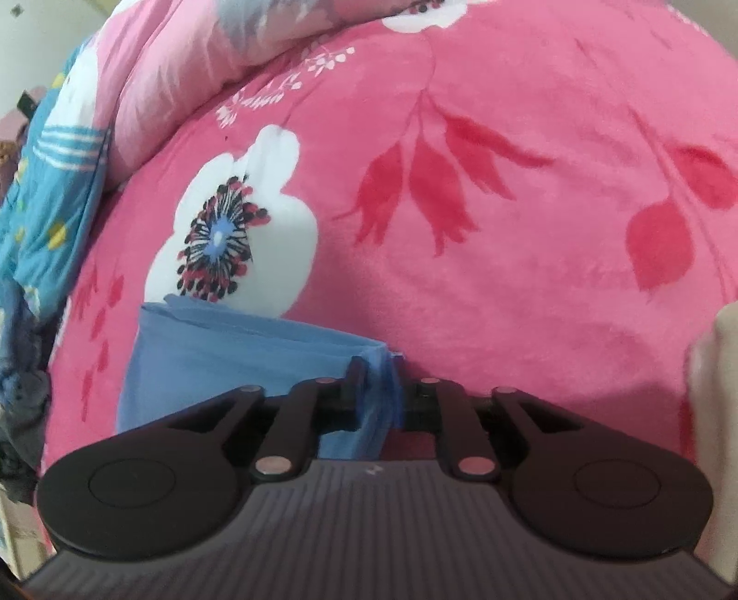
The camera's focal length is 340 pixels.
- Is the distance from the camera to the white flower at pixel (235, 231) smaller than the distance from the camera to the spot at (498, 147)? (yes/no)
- No
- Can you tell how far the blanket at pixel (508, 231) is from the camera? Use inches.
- About 6.7 inches.
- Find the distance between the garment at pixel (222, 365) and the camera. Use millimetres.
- 188 millimetres, roughly.
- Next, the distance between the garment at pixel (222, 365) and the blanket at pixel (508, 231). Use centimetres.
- It's about 17.6 centimetres.
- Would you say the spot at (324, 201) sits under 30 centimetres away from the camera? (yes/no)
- Yes
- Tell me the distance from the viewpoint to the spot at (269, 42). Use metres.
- Estimated at 0.323 metres.
